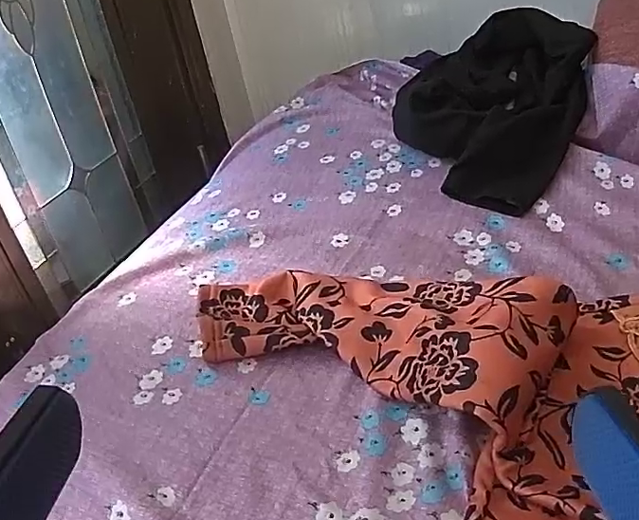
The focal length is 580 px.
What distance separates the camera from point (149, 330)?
613 mm

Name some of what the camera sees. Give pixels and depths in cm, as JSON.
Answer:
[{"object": "crumpled black garment", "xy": [502, 107], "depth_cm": 72.8}, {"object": "purple flowered sheet", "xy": [279, 473], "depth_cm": 44.0}]

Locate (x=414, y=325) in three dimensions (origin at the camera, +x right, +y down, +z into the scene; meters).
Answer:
(0.083, 0.057, 0.503)

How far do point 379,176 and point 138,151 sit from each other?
60.7cm

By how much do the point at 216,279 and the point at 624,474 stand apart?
610mm

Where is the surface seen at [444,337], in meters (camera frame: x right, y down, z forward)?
(0.099, 0.062, 0.457)

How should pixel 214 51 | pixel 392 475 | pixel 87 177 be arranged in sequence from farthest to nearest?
1. pixel 214 51
2. pixel 87 177
3. pixel 392 475

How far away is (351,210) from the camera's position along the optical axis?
28.92 inches

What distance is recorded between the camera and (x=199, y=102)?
128.2cm

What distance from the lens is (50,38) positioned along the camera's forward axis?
92.2cm

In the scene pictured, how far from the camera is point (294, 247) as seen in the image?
2.293 feet

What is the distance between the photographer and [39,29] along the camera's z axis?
0.895 metres

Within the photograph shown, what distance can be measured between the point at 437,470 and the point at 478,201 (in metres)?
0.376

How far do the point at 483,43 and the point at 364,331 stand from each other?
0.545 meters

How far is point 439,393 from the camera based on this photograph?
16.37 inches

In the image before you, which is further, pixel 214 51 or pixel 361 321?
pixel 214 51

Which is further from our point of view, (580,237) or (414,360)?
(580,237)

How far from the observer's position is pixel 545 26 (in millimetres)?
763
